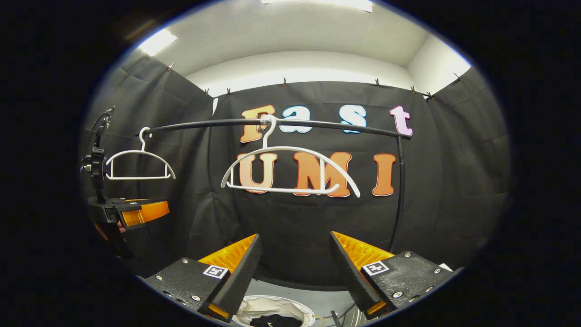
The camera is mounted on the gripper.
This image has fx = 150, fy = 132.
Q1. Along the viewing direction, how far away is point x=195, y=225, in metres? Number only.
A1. 0.893

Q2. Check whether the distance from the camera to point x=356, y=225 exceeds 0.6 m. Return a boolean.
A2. True

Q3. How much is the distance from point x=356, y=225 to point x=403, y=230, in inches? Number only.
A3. 16.6

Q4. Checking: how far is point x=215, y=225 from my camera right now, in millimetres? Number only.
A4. 1040

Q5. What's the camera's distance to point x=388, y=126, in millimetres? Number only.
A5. 845

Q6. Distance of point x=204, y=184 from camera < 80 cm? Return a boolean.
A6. False

